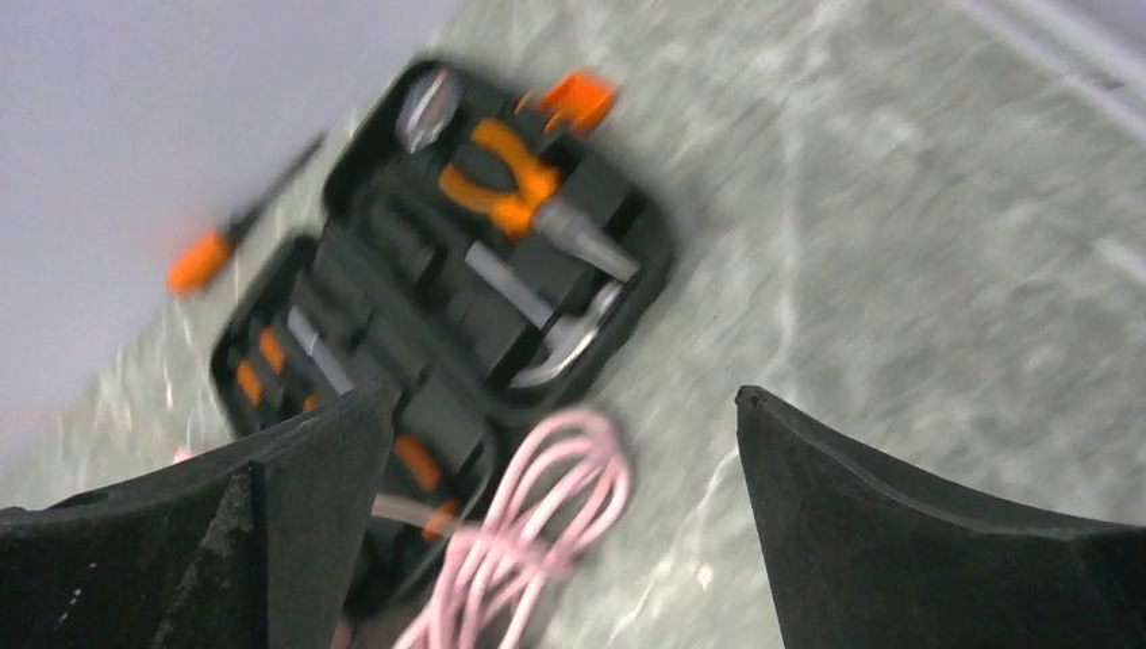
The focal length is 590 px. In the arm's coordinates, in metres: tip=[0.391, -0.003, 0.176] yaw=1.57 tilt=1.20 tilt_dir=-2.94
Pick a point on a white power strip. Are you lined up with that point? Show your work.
White power strip: pixel (1092, 60)
Going straight down, the gripper lands at: (729, 441)
Offset right in the image ≈ 0.172 m
Offset up in the image ≈ 0.158 m
Image right, in the arm's axes = (cos(yaw), sin(yaw)) = (cos(1.57), sin(1.57)) = (0.001, 1.000)
Image up, in the arm's axes = (-sin(yaw), cos(yaw)) = (-1.000, 0.001)
Move = offset right * image right + offset up * image up = 0.172 * (0.001, 1.000) + 0.158 * (-1.000, 0.001) = (-0.158, 0.172) m
Target = tip + move = (0.391, -0.003) + (-0.158, 0.172) = (0.233, 0.169) m
Distance to move = sqrt((-0.158)^2 + 0.172^2) = 0.234 m
Lined up (within 0.02 m)? 0.234 >= 0.02, so no
